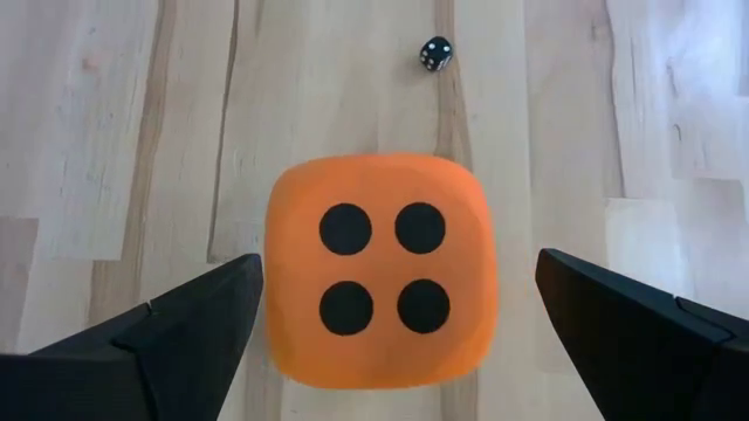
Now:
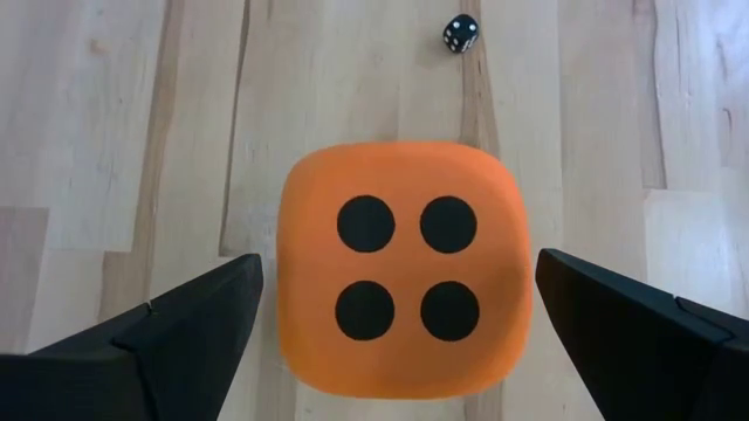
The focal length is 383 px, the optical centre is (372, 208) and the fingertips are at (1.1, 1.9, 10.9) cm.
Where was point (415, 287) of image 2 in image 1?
[391, 285]
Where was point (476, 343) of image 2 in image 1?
[449, 334]
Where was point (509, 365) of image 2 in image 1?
[480, 353]
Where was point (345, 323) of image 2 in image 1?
[329, 320]
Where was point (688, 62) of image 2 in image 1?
[642, 82]
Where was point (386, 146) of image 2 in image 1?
[365, 159]
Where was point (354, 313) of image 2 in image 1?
[336, 311]
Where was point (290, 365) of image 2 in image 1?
[278, 363]
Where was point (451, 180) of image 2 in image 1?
[423, 188]
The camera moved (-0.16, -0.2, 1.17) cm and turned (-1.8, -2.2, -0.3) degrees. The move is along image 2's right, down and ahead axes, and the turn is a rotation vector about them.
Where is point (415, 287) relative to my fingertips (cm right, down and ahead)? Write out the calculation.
Same point in image 1: (391, 285)
Lens distortion: small
With the camera's turn undone = (391, 285) rotated by (1.8, 2.2, 0.3) degrees = (405, 273)
Shift in y = 273 - 287 = -14 px
Pixels from centre = 273 - 208 = 65 px
Depth = (focal length * move down - pixels from centre * move ahead) / shift = (383 * (-0.2) - 65 * 1.17) / (-14) = (-76.6 - 76.05) / (-14) = -152.65 / (-14) = 10.9 cm
Right of the camera = (x - centre x) * depth / focal length = (415 - 372) * 10.9 / 383 = 1.2 cm
Down from the camera = (y - centre y) * depth / focal length = (287 - 208) * 10.9 / 383 = 2.2 cm
From the fingertips = (right, down, depth) - fingertips = (1.2, 2.2, 10.9) - (1.1, 1.9, 10.9) = (0.1, 0.3, 0.0) cm
Between the fingers? yes
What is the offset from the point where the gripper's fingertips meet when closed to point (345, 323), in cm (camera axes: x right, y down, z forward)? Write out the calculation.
Same point in image 1: (329, 320)
Lens distortion: small
With the camera's turn undone = (329, 320) rotated by (1.8, 2.2, 0.3) degrees = (344, 306)
Shift in y = 306 - 323 = -17 px
Pixels from centre = 306 - 208 = 98 px
Depth = (focal length * move down - pixels from centre * move ahead) / shift = (383 * (-0.2) - 98 * 1.17) / (-17) = (-76.6 - 114.66) / (-17) = -191.26 / (-17) = 11.3 cm
Right of the camera = (x - centre x) * depth / focal length = (345 - 372) * 11.3 / 383 = -0.8 cm
Down from the camera = (y - centre y) * depth / focal length = (323 - 208) * 11.3 / 383 = 3.4 cm
From the fingertips = (right, down, depth) - fingertips = (-0.8, 3.4, 11.3) - (1.1, 1.9, 10.9) = (-1.9, 1.5, 0.4) cm
Between the fingers? maybe
